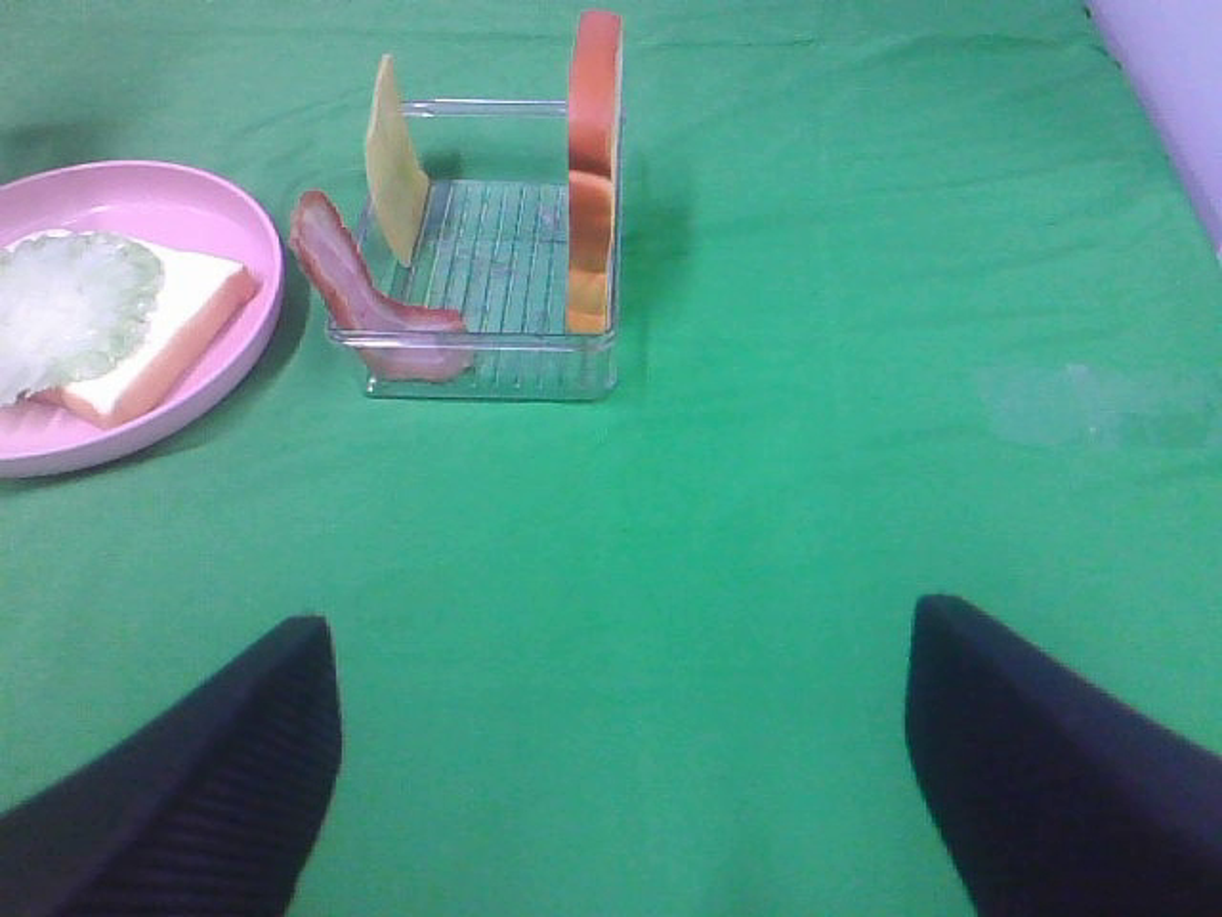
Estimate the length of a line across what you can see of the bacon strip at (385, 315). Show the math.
True size ≈ 10.0 cm
Edges: (290, 232), (454, 375)
Size in the image = √((454 - 290)² + (375 - 232)²) = 218 px
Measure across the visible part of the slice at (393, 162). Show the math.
True size ≈ 9.0 cm
Edges: (376, 83), (413, 251)
Size in the image = √((413 - 376)² + (251 - 83)²) = 172 px
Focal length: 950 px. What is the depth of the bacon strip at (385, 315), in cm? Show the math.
Distance = focal length × true size / size in the image = 950 × 10.0 / 218 = 43.6 cm
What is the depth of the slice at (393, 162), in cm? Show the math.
Distance = focal length × true size / size in the image = 950 × 9.0 / 172 = 49.7 cm
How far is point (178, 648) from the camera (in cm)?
38.7
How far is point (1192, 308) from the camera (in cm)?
51.1
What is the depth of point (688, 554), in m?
0.414
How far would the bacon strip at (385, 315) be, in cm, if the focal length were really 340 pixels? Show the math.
Distance = focal length × true size / size in the image = 340 × 10.0 / 218 = 15.6 cm
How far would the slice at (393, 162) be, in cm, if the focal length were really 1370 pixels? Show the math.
Distance = focal length × true size / size in the image = 1370 × 9.0 / 172 = 71.7 cm
